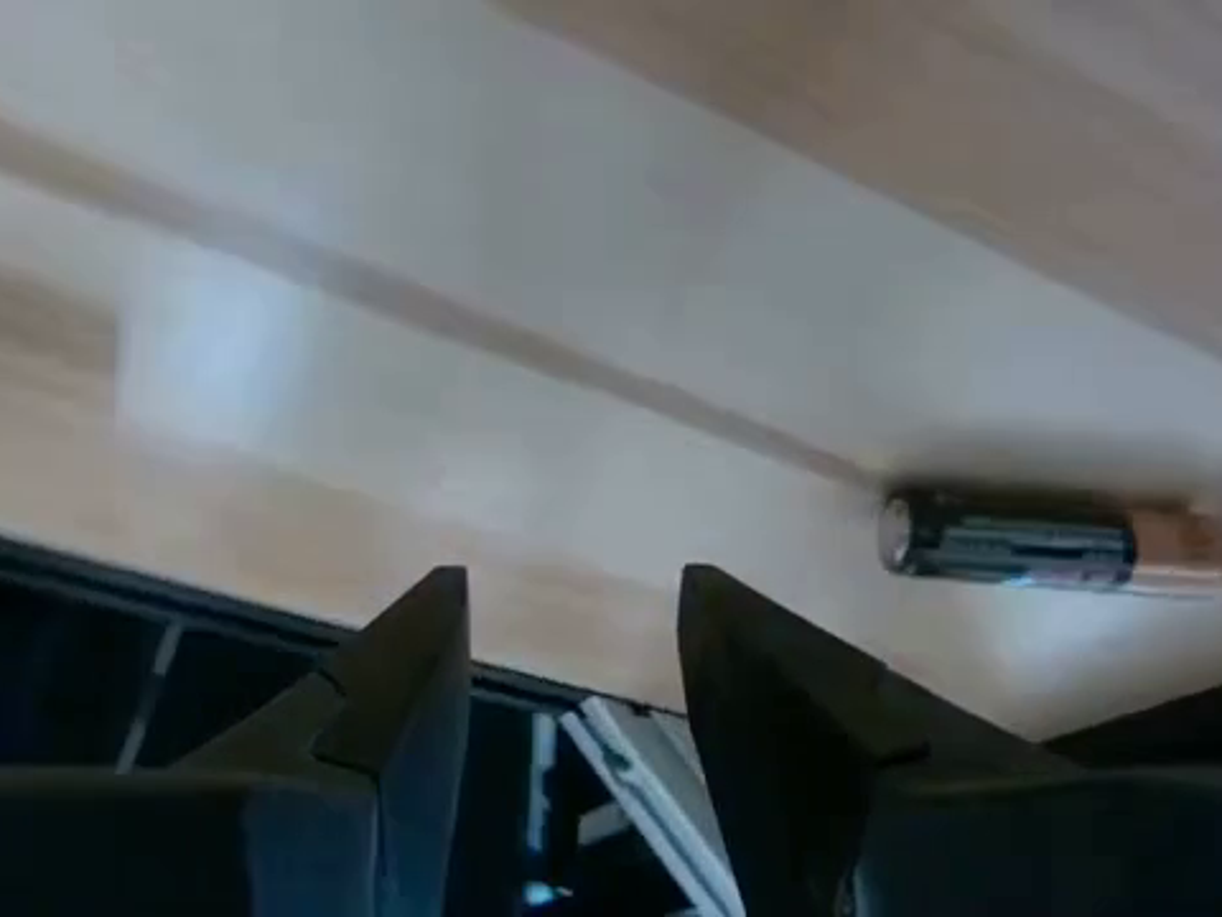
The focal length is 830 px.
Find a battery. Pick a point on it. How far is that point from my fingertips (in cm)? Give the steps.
Where the fingertips would meet: pixel (577, 613), depth ≈ 10.9 cm
Battery: pixel (1017, 541), depth ≈ 13.3 cm
Forward = object depth - fingertip depth = 13.3 - 10.9 = 2.4 cm
Right of the fingertips ≈ 7.4 cm
Down from the fingertips ≈ -0.7 cm
Straight-line distance = √(forward² + right² + down²) = √(2.4² + 7.4² + (-0.7)²) = 7.8 cm
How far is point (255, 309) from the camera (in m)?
0.119
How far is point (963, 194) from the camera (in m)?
0.093
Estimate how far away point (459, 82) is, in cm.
8.8
